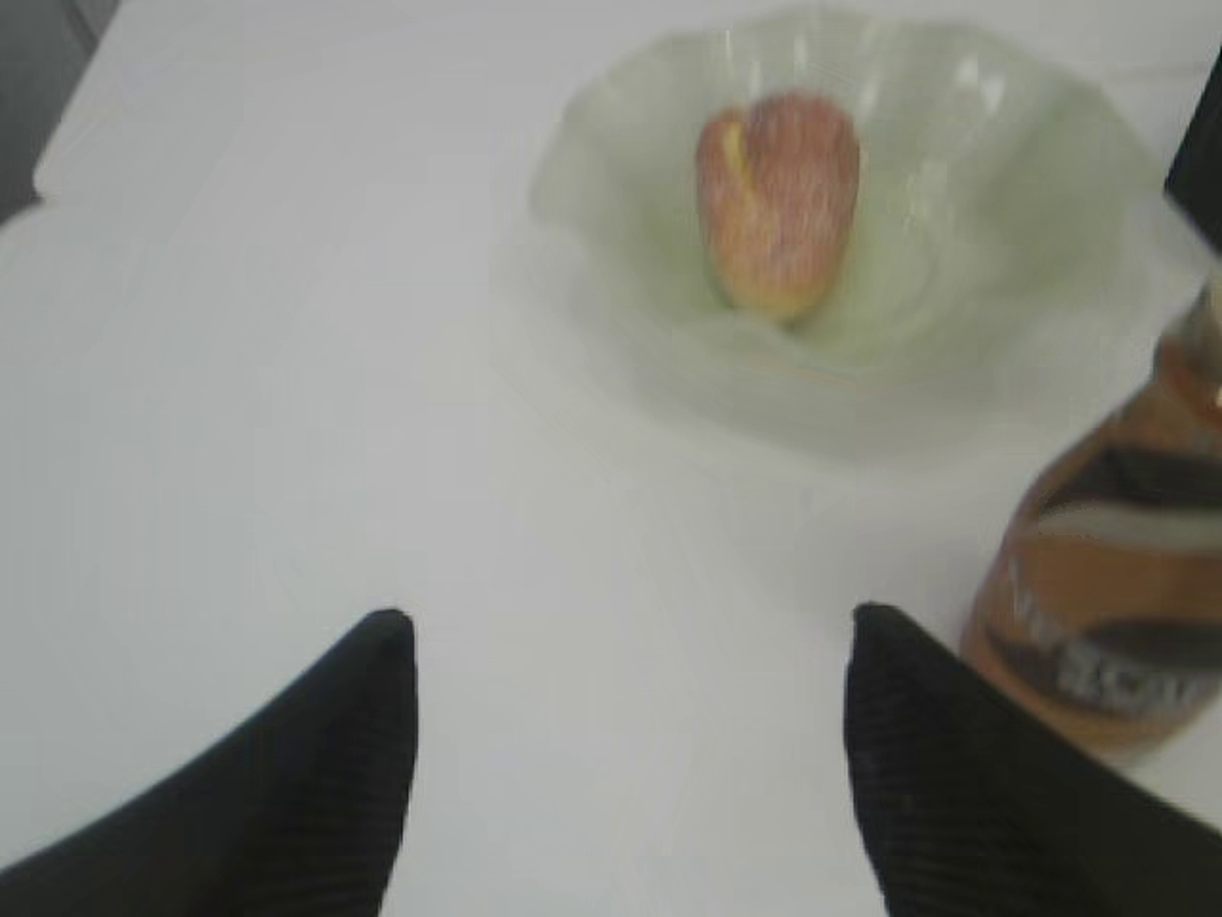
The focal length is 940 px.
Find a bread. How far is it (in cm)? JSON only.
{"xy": [778, 163], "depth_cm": 34.7}
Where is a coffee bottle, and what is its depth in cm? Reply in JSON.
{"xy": [1096, 612], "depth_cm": 19.6}
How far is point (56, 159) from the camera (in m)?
0.490
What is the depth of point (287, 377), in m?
0.374
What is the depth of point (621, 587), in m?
0.301
